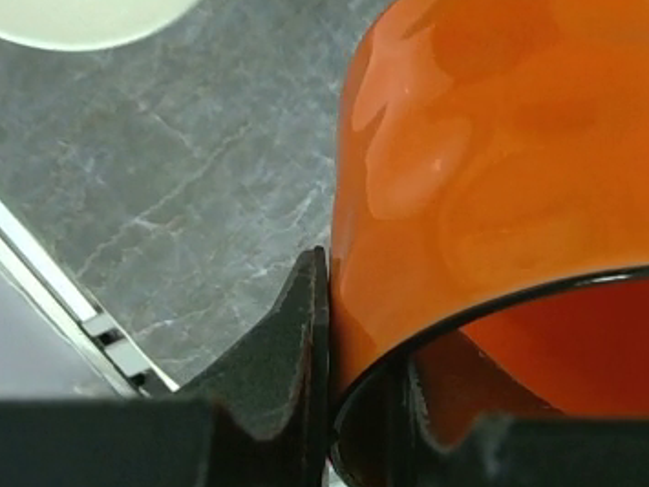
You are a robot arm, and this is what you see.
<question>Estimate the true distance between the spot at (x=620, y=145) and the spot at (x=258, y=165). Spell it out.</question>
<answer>twenty-two centimetres</answer>
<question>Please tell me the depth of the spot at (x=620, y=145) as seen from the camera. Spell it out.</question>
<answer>nine centimetres</answer>
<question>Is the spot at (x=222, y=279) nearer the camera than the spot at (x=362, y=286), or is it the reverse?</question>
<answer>the spot at (x=362, y=286)</answer>
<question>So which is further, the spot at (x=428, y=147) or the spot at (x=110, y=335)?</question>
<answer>the spot at (x=110, y=335)</answer>
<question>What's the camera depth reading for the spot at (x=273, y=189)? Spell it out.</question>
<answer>thirty centimetres</answer>
